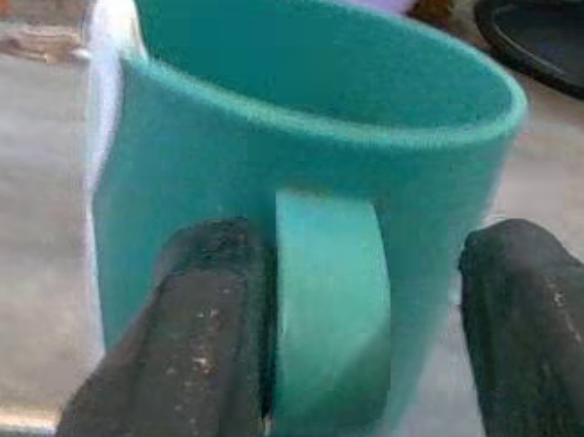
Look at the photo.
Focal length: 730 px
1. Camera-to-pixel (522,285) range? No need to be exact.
Pixel (522,285) has a depth from the camera of 8 cm.
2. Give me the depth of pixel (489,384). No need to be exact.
The distance between the lens and pixel (489,384) is 9 cm.
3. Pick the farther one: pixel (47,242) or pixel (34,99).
As for pixel (47,242) and pixel (34,99), the farther away is pixel (34,99).
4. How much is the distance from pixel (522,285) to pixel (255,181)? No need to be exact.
Pixel (522,285) and pixel (255,181) are 4 cm apart.
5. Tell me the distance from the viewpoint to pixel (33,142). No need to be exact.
The z-distance from the camera to pixel (33,142) is 29 cm.
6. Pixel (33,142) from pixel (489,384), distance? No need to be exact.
Pixel (33,142) and pixel (489,384) are 24 cm apart.
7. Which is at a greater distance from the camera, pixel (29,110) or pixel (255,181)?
Depth comparison of pixel (29,110) and pixel (255,181): the farther is pixel (29,110).
